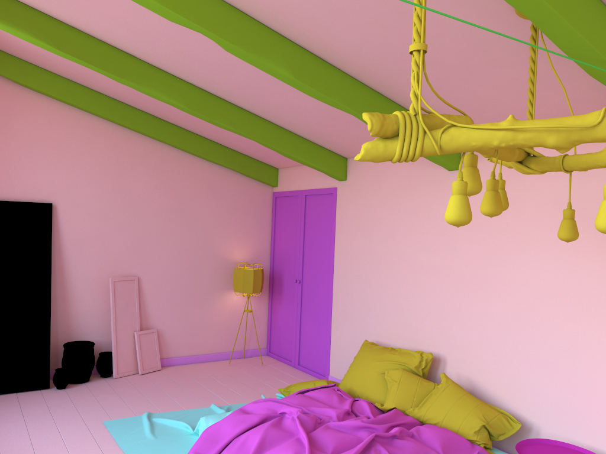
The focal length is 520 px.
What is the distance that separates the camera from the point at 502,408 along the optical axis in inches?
185

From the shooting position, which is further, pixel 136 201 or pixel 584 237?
pixel 136 201

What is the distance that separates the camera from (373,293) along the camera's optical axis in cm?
620

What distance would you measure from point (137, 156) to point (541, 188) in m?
5.07

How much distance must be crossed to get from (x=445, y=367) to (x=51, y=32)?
492 cm

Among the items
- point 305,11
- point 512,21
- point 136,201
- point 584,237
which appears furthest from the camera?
point 136,201

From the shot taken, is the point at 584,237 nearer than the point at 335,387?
Yes

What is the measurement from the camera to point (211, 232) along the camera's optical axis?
771 centimetres

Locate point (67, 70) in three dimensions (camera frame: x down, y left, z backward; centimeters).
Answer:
(-191, 276, -615)

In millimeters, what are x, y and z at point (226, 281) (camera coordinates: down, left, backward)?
(729, 1148, -7863)

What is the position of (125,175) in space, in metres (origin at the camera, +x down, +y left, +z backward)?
(-0.77, 2.38, -7.01)

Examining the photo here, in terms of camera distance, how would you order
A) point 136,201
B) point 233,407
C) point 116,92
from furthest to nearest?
point 136,201, point 116,92, point 233,407

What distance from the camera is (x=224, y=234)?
25.7 feet

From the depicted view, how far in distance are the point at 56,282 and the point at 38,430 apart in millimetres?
2128

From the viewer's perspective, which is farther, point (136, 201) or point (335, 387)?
point (136, 201)

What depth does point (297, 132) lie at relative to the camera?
20.4 ft

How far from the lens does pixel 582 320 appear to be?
13.5 feet

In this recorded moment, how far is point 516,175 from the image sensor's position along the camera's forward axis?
4648 mm

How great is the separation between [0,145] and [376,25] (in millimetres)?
4890

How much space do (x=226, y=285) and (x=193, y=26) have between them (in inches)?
187

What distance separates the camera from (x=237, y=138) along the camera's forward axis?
23.2 ft

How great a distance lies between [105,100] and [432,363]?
16.7 ft

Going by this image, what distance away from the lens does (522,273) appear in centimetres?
457
